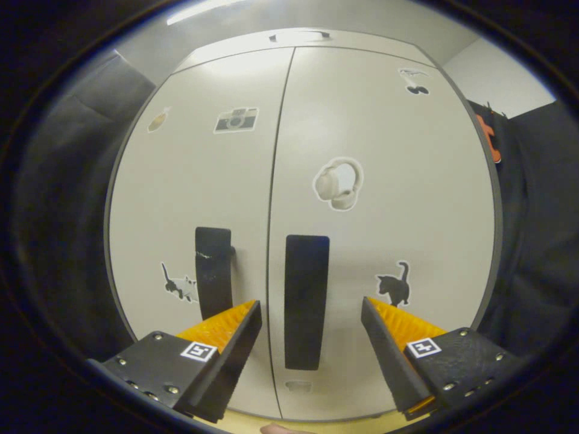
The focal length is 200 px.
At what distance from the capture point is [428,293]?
0.467 ft

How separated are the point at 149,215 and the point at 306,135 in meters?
0.211

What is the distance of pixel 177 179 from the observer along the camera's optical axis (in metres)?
0.194

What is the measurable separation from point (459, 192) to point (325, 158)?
0.154 metres

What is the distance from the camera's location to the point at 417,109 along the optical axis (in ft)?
0.534

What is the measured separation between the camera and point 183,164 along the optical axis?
195 mm

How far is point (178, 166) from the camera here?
7.72 inches

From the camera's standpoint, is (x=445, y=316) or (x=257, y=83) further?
(x=257, y=83)

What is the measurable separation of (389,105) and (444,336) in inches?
9.89

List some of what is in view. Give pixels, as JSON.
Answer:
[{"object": "black vertical handle", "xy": [305, 301]}]

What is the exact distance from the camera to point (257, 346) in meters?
0.158

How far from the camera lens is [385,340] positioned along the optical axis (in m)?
0.077

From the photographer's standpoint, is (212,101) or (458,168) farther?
(212,101)

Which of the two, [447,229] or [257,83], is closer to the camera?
[447,229]

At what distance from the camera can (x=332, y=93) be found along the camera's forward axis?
0.180 metres

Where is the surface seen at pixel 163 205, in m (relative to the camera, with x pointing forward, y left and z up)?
(0.193, 0.149, 0.016)

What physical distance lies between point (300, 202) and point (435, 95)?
10.37 inches

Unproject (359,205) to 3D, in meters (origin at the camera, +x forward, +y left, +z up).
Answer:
(0.164, -0.062, 0.012)
